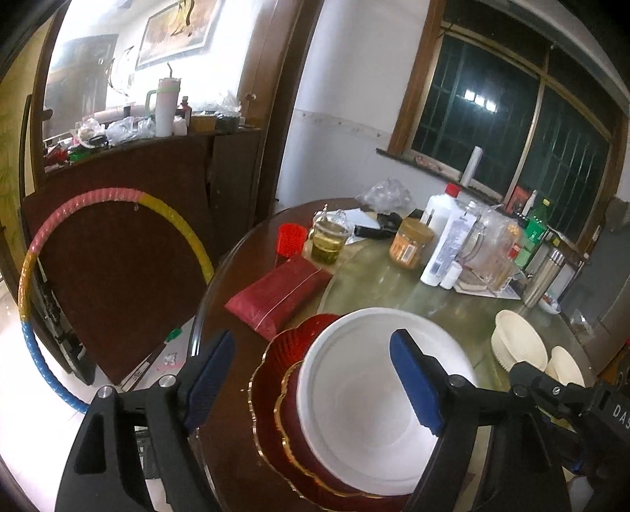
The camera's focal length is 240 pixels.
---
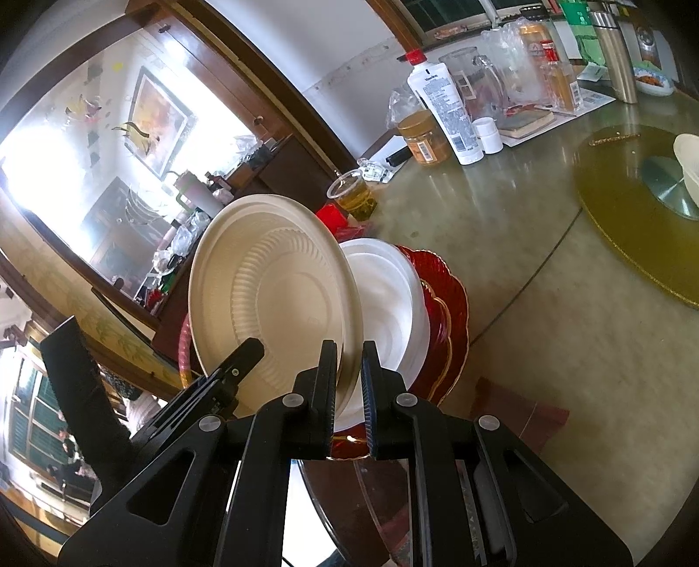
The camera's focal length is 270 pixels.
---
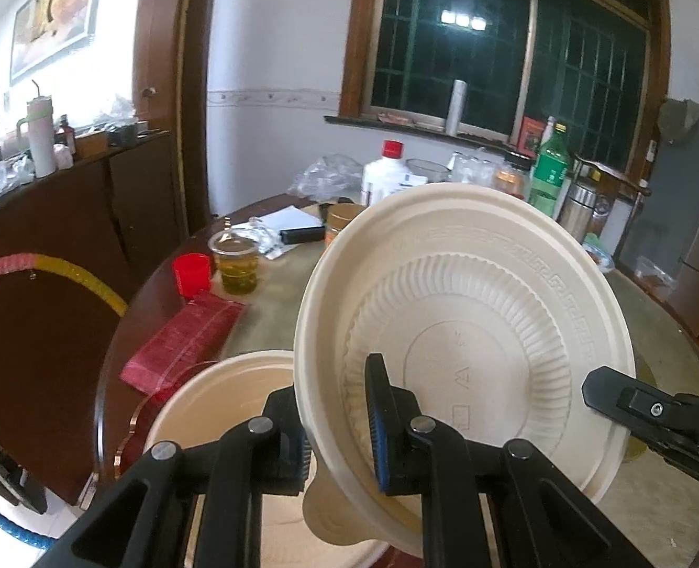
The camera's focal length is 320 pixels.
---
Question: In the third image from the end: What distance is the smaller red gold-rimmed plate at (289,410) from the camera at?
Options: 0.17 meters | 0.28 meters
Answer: 0.17 meters

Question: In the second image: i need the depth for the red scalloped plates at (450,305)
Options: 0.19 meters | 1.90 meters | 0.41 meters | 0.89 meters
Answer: 0.19 meters

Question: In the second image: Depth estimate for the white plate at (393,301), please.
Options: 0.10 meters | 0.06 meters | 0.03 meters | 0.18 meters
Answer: 0.18 meters

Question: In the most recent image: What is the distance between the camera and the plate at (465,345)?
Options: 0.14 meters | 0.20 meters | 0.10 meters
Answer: 0.14 meters

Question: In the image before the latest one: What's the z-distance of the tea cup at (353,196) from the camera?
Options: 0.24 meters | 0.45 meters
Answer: 0.45 meters

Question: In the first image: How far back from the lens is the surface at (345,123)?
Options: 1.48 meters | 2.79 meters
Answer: 1.48 meters

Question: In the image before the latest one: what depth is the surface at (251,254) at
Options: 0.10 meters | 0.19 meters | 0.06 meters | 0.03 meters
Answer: 0.19 meters

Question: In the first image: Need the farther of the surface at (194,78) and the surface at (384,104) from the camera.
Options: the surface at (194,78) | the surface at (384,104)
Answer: the surface at (384,104)

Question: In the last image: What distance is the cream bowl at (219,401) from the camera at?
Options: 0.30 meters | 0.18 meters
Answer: 0.18 meters

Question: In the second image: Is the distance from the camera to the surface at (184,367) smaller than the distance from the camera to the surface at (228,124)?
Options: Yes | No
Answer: Yes

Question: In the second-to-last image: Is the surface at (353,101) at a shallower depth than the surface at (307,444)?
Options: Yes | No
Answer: No

